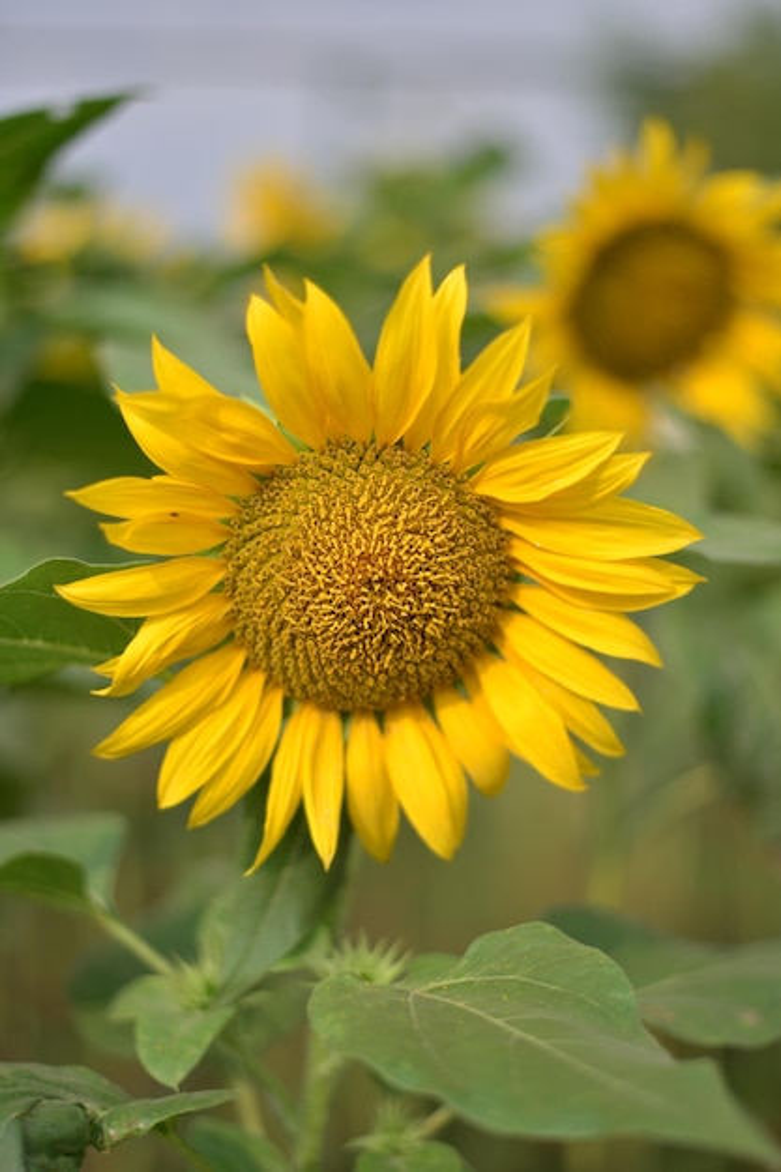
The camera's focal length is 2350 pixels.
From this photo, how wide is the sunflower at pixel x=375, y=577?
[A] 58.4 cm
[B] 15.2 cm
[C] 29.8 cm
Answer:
B
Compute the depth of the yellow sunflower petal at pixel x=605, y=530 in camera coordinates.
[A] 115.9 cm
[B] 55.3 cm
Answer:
B
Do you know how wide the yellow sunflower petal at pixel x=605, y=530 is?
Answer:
1.4 cm
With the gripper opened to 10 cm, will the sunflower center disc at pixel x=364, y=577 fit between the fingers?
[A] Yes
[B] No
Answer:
A
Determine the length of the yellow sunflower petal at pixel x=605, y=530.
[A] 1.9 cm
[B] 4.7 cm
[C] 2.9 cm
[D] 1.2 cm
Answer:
B
